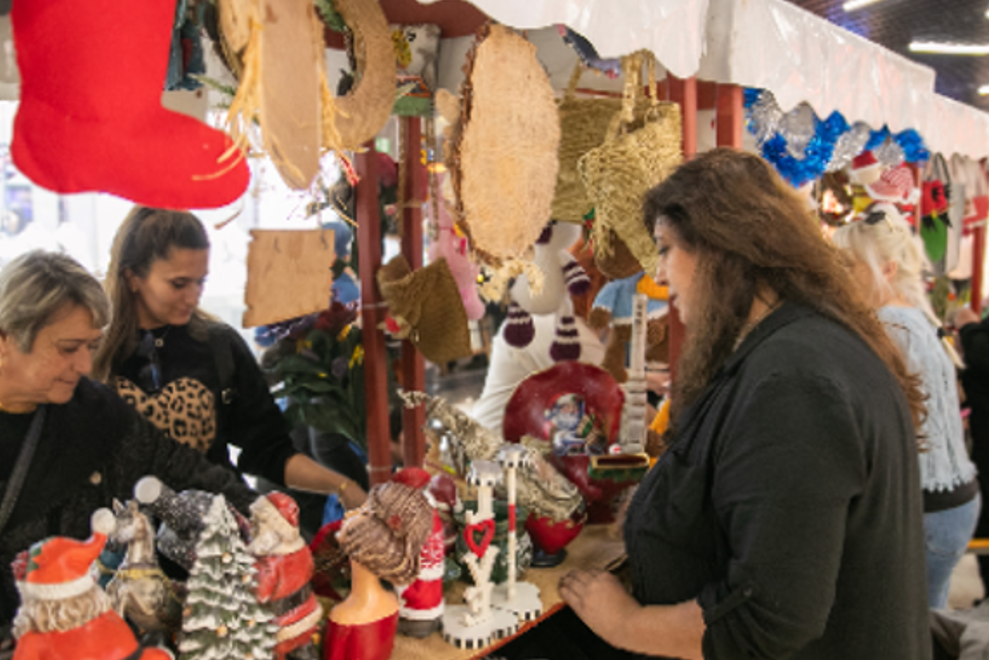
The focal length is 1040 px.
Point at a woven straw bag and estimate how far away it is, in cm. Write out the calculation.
Location: (631, 168)
Edges: (614, 265), (650, 54)
Size in the image = √((650 - 614)² + (265 - 54)²) = 214 px
Real size ≈ 42.4 cm
Depth = focal length × real size / size in the image = 1040 × 42.4 / 214 = 206.1 cm
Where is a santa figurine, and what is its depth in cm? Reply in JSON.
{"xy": [71, 652], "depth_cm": 110.1}
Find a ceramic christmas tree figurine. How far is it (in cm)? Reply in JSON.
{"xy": [222, 634], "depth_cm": 123.3}
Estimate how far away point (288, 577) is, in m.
1.334
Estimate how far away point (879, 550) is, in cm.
140.5
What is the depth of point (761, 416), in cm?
134.7
